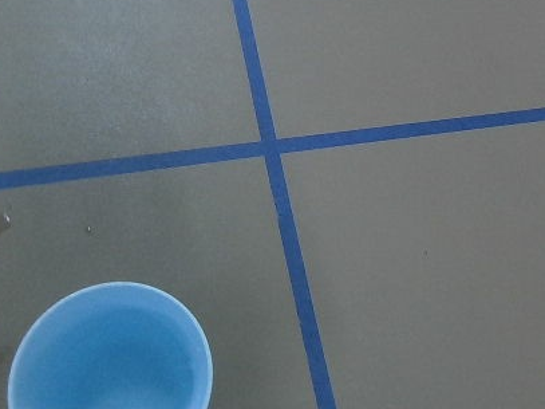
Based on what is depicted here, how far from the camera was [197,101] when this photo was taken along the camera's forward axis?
0.40 metres

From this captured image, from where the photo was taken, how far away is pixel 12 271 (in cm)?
34.6

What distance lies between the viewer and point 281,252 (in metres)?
0.37

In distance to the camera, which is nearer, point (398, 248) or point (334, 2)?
point (398, 248)

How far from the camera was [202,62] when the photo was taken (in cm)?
40.5

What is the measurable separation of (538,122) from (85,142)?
0.31 meters

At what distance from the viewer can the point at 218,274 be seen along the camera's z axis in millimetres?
361

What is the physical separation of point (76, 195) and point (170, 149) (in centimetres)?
6.0

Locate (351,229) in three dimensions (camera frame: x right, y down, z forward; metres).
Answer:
(0.049, 0.016, 0.382)

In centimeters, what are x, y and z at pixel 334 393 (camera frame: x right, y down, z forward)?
(3.5, 10.5, 34.8)

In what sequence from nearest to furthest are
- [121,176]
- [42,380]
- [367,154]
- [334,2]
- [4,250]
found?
[42,380], [4,250], [121,176], [367,154], [334,2]

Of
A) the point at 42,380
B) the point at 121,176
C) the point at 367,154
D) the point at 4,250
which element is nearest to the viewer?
the point at 42,380

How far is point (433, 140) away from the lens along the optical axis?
0.41m

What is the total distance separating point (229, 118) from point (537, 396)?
253 mm

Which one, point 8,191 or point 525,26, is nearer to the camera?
point 8,191

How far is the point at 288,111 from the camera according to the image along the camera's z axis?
40.3 centimetres

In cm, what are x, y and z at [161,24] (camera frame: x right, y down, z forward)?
(-7.3, -11.9, 41.0)

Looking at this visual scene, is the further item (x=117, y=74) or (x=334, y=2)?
(x=334, y=2)

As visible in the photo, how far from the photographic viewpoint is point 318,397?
0.35 m

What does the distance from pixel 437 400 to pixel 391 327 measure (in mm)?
47

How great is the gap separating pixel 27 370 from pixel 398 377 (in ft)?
0.65

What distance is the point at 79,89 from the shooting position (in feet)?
1.27

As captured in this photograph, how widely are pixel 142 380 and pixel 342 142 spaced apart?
18.6cm
